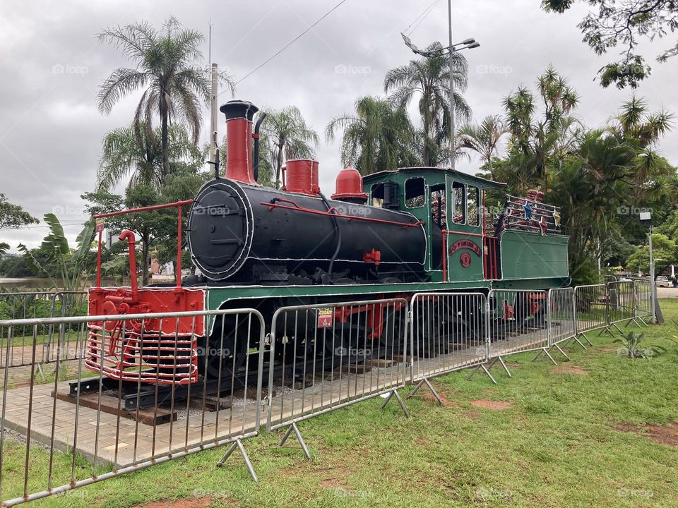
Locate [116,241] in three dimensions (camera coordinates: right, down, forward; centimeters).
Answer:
(-741, -41, 1598)

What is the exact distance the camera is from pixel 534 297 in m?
9.73

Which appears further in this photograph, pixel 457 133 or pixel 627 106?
pixel 457 133

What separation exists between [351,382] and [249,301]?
175cm

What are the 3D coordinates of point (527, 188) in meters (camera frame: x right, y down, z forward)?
(6.84, -2.39, 17.39)

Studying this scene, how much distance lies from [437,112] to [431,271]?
1716cm

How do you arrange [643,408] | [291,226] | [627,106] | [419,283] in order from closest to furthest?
[643,408] < [291,226] < [419,283] < [627,106]

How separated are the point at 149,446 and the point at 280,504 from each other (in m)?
1.58

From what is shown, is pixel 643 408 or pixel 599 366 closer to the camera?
pixel 643 408

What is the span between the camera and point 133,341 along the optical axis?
548 centimetres

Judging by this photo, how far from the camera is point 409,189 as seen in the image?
9.96 metres

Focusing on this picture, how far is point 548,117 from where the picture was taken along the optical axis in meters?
18.1

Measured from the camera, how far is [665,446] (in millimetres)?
4320

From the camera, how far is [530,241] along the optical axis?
39.5 ft

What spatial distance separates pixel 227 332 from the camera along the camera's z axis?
6031 mm

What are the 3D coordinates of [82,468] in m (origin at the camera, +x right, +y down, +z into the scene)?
(-2.06, 1.72, 3.86)

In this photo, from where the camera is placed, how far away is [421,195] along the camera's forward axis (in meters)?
9.89

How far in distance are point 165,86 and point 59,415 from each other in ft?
52.6

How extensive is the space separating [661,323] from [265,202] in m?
12.0

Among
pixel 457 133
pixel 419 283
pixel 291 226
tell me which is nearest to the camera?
pixel 291 226

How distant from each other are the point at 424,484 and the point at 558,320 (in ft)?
22.0

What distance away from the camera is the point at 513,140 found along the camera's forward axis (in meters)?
18.3
